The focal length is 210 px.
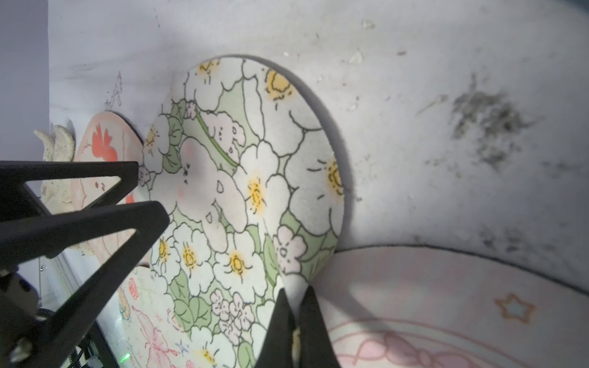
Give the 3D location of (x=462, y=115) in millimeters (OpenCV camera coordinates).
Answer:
(52, -20, 66)

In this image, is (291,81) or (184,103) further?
(184,103)

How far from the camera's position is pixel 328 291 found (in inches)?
3.82

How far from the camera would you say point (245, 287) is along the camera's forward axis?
12.2cm

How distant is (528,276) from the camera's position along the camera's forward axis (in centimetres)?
6.5

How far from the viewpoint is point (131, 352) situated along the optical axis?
0.237 metres

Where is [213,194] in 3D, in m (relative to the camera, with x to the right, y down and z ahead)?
(-0.048, 0.006, 0.125)

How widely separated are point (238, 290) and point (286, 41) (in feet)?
0.406

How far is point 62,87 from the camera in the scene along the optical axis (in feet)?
0.780

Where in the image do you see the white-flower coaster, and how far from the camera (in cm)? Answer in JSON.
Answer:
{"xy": [244, 176], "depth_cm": 11.0}

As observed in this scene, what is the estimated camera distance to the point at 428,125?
71 mm

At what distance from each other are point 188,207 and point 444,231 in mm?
137

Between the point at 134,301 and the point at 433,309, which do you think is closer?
the point at 433,309

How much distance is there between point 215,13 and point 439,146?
11.9 centimetres

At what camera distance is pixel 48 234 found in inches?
3.22

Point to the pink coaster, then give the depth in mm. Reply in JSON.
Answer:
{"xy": [455, 304], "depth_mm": 75}

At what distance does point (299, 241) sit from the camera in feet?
0.315

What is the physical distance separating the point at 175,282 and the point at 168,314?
3.4 cm

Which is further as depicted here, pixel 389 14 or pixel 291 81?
pixel 291 81
